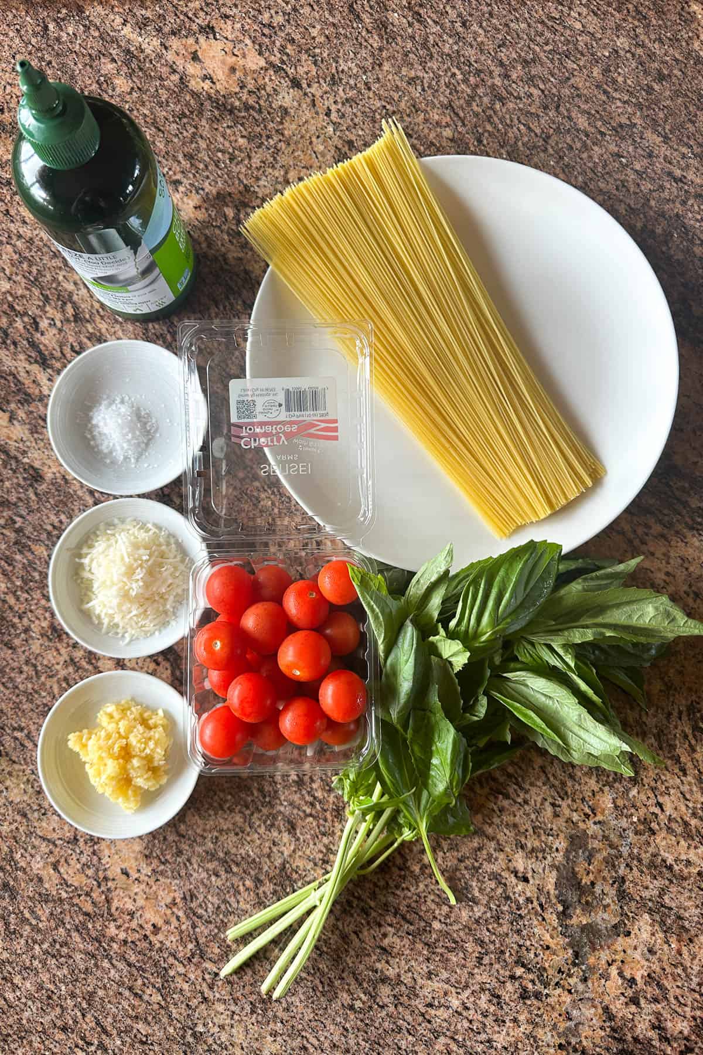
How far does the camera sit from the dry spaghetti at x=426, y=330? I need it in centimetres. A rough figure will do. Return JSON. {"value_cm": 55}
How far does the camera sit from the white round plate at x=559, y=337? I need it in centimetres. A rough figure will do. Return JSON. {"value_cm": 57}
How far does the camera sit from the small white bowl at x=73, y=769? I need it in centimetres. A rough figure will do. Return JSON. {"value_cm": 60}
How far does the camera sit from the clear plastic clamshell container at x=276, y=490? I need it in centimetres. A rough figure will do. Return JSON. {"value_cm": 57}
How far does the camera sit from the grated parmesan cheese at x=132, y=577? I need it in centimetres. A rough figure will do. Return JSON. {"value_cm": 57}
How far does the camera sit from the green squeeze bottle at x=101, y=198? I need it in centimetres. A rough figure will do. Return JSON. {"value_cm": 47}
